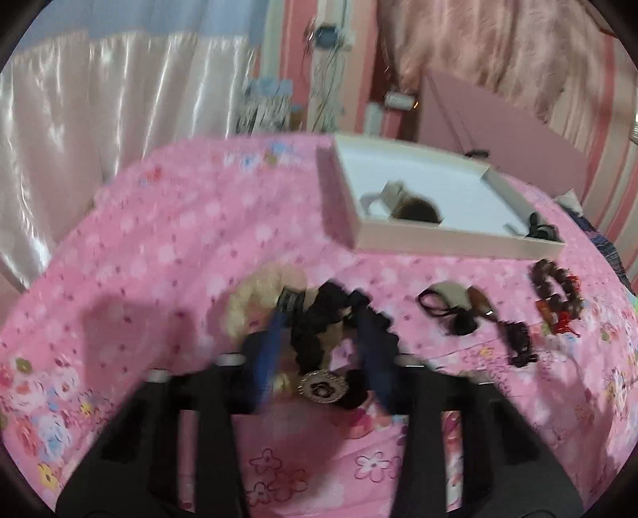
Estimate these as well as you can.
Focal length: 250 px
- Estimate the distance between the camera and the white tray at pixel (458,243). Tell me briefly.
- Roughly 20.5 centimeters.
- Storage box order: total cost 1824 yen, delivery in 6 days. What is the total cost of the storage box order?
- 1824 yen
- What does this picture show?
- A black two-fingered gripper reaches toward hair ties and other small accessories on a pink floral cloth, with a shallow white box behind them.
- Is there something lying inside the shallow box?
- Yes, there is something inside the box.
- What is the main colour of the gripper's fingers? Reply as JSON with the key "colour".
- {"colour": "black"}
